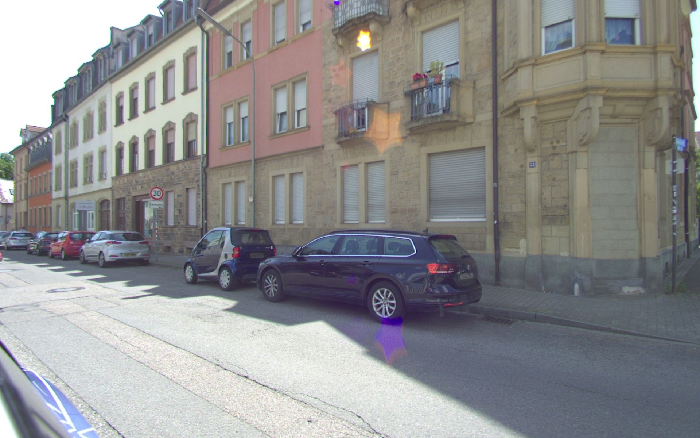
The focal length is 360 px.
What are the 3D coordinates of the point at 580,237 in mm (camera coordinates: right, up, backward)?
(4873, -385, -7517)

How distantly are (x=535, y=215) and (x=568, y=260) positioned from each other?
1.13 metres

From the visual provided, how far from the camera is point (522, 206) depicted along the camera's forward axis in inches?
329

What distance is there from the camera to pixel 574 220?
25.1 feet

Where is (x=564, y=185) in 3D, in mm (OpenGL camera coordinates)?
(4729, 668, -7802)

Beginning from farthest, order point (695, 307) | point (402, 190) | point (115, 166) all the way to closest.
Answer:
point (115, 166) > point (402, 190) > point (695, 307)

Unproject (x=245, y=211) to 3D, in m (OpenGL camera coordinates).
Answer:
(-4.10, 0.25, -15.07)

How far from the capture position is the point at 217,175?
16.4 m

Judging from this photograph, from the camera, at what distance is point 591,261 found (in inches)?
294

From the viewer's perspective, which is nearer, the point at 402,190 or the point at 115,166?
the point at 402,190

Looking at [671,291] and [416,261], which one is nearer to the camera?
[416,261]

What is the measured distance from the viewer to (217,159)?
16663 millimetres

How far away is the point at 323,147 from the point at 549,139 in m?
6.82

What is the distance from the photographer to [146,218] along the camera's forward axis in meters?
21.8

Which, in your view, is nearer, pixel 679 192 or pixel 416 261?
pixel 416 261

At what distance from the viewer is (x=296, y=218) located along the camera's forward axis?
1345 cm

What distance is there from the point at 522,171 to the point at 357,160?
4829mm

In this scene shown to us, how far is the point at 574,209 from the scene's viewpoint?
7.64 metres

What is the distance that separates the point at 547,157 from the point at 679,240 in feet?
9.90

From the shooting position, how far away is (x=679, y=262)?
7436mm

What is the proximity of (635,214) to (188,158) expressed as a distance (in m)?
18.0

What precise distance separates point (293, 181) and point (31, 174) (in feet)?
143

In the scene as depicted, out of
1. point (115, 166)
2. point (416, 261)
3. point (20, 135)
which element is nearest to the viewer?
point (416, 261)
